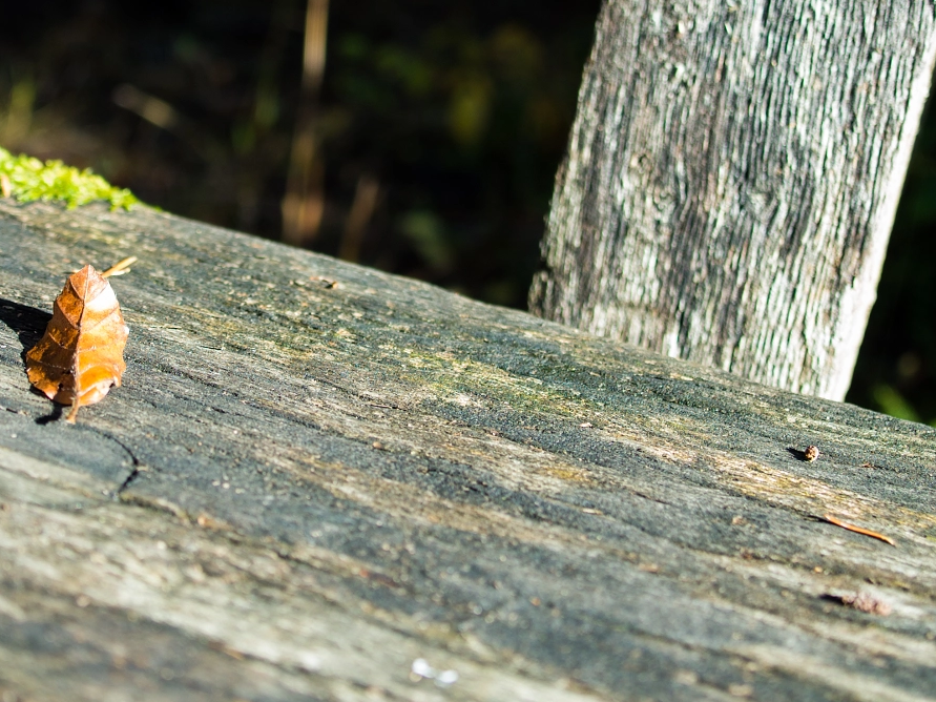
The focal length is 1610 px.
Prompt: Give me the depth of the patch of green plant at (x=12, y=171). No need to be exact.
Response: 47cm

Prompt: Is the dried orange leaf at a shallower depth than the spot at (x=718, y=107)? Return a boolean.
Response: true

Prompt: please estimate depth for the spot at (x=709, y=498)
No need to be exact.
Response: 36cm

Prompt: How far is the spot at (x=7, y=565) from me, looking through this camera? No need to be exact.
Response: 31cm

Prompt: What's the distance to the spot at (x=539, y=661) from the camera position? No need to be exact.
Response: 31cm

